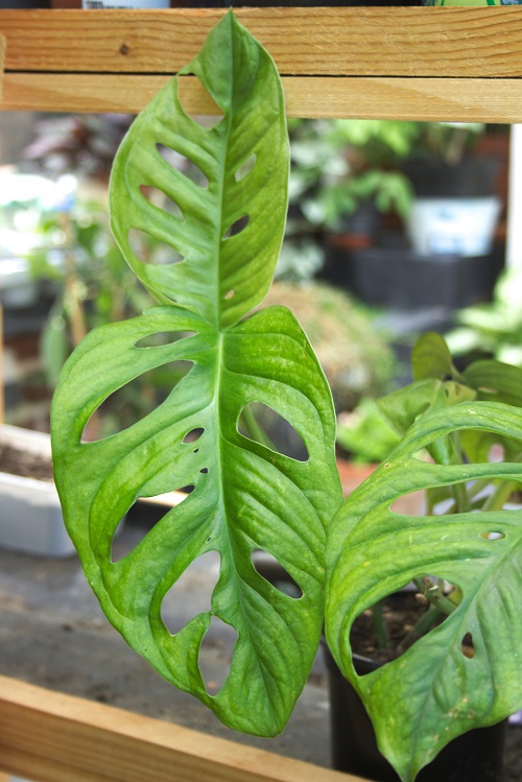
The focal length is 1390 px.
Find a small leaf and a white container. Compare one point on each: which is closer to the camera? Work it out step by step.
Small leaf: pixel (431, 358), depth ≈ 126.2 cm
White container: pixel (453, 226), depth ≈ 261.0 cm
Compare the depths: 126.2 < 261.0
Closer: small leaf
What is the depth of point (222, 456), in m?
1.139
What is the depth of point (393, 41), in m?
1.155
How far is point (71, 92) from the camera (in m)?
1.209
